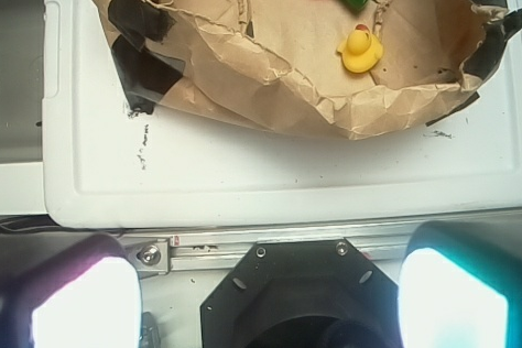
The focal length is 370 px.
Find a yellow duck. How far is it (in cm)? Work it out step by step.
Position in the image: (361, 50)
Endpoints: (344, 66), (374, 36)
Size in pixels = sqrt((374 - 344)^2 + (66 - 36)^2) = 42 px
Actual size: about 3.2 cm
Depth = focal length * actual size / size in pixels = 370 * 3.2 / 42 = 28.2 cm
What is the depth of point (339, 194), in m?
0.294
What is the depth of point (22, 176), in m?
0.308
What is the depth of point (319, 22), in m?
0.305
